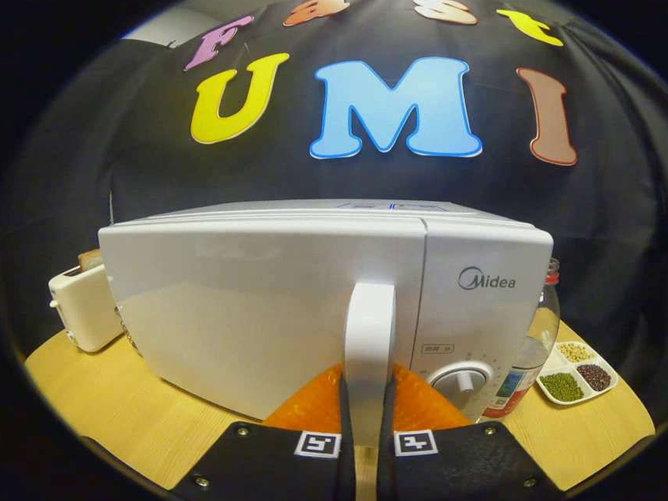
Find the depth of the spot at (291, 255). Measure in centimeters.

approximately 11.5 centimeters

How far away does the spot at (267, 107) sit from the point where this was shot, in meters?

approximately 0.506 meters

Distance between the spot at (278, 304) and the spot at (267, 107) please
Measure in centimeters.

approximately 58.6 centimeters

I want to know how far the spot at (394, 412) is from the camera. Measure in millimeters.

approximately 80 millimeters

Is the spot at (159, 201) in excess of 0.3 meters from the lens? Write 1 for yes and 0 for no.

1

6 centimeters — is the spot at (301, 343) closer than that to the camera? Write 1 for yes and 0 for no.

0

